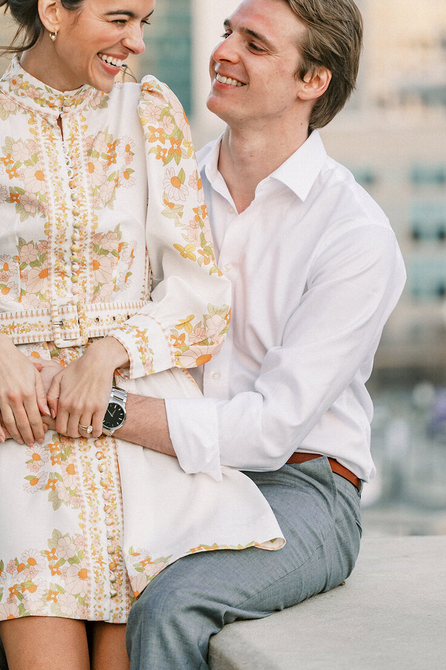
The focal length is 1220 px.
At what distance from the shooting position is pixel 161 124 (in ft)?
7.74

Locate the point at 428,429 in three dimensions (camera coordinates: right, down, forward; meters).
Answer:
(7.10, 3.27, 42.93)

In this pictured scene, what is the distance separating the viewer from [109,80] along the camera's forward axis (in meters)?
2.31

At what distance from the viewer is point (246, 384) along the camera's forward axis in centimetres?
247

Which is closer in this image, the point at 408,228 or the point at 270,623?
the point at 270,623

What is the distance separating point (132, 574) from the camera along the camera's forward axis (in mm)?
2080

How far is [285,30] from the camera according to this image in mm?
2627

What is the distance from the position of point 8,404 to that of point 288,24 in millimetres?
1072

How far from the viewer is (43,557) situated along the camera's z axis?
6.77ft

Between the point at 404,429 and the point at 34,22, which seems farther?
the point at 404,429

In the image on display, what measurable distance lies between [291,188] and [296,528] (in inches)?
28.1

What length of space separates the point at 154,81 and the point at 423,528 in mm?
20562

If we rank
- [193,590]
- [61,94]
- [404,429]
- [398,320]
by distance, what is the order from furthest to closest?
[398,320], [404,429], [61,94], [193,590]

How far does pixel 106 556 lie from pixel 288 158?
0.98 m

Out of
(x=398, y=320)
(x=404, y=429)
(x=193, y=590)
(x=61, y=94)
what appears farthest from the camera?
(x=398, y=320)

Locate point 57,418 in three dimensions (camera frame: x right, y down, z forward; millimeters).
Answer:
(-292, 146, 2152)

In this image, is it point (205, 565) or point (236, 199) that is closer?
point (205, 565)

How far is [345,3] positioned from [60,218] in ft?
2.86

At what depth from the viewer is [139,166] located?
2.34m

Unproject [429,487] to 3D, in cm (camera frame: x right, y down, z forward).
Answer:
(526, 387, 3164)

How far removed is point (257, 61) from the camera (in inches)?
103

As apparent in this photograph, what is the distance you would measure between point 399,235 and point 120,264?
58823 mm

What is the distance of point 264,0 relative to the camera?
265cm
